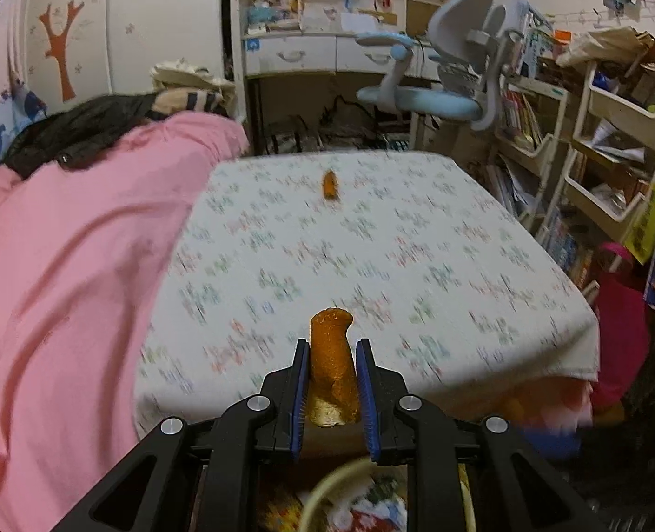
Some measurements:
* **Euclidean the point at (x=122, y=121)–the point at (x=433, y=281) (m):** 0.86
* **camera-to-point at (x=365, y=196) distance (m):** 0.43
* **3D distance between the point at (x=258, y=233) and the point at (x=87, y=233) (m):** 0.23
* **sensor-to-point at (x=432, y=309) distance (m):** 0.26
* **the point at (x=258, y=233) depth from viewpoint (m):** 0.35
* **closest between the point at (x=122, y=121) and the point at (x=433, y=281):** point at (x=433, y=281)
